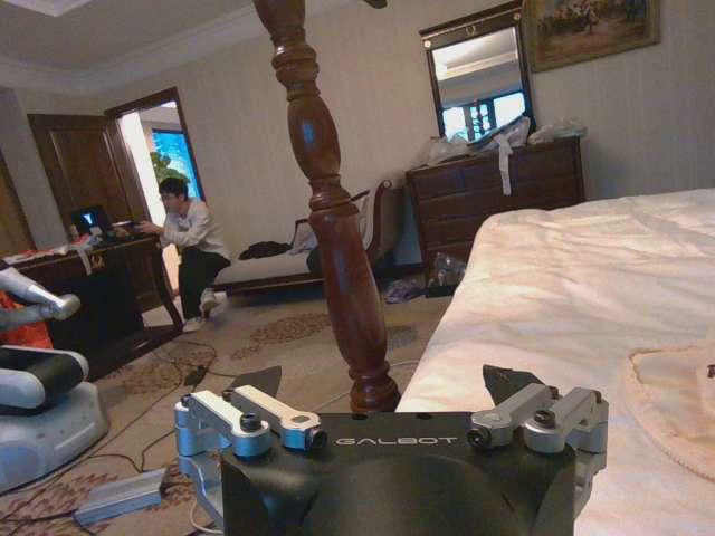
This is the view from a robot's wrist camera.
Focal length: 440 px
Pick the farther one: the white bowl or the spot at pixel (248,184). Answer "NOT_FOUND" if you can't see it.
NOT_FOUND
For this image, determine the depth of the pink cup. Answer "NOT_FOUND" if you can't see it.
NOT_FOUND
